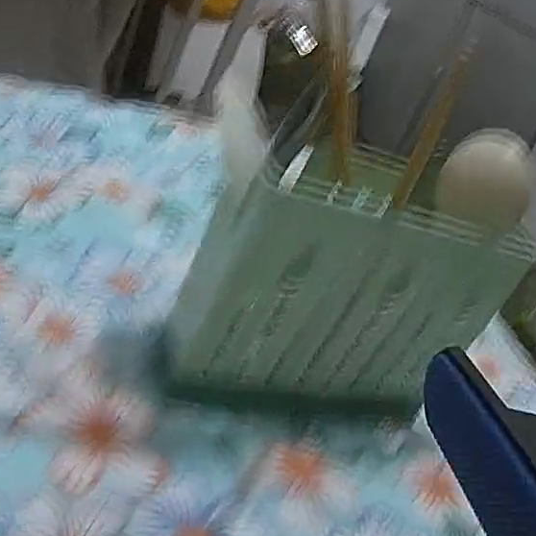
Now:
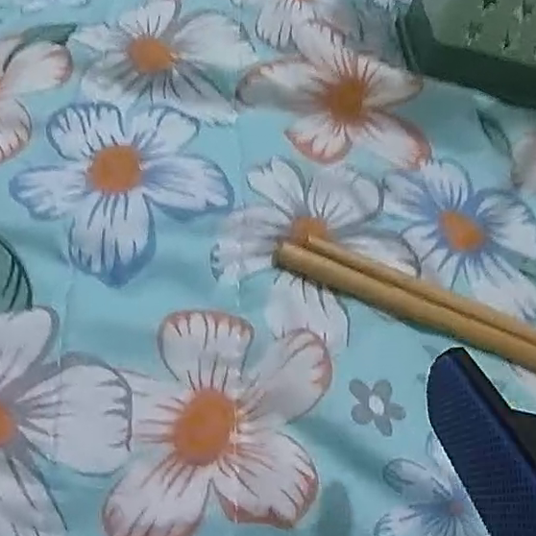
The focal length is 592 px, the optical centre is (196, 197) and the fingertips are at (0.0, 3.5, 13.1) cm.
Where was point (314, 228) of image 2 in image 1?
out of view
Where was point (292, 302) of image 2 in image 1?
out of view
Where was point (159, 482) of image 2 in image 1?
out of view
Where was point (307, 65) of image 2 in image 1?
[66, 408]
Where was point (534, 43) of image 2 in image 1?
[262, 376]
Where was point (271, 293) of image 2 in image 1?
out of view
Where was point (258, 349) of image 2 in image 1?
out of view
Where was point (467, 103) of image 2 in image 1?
[201, 434]
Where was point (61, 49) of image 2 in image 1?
out of view
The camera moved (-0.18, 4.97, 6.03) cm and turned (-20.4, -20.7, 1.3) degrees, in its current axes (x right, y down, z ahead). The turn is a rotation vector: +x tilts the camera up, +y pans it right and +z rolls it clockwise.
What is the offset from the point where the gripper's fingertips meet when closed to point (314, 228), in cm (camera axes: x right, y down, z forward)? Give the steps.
Match in image 1: out of view, so can't triangulate
Depth ≈ 18.3 cm
Right of the camera = (x - centre x) · depth / focal length = (314 - 196) · 18.3 / 592 = 3.6 cm
Down from the camera = (y - centre y) · depth / focal length = (228 - 197) · 18.3 / 592 = 1.0 cm
Offset = (right, down, depth) - fingertips = (3.6, 1.0, 18.3) - (0.0, 3.5, 13.1) = (3.6, -2.5, 5.2) cm
Between the fingers? no
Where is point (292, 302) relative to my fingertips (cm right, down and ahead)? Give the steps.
Match in image 1: out of view, so can't triangulate
Depth ≈ 16.9 cm
Right of the camera = (x - centre x) · depth / focal length = (292 - 196) · 16.9 / 592 = 2.7 cm
Down from the camera = (y - centre y) · depth / focal length = (302 - 197) · 16.9 / 592 = 3.0 cm
Offset = (right, down, depth) - fingertips = (2.7, 3.0, 16.9) - (0.0, 3.5, 13.1) = (2.7, -0.5, 3.8) cm
Between the fingers? no
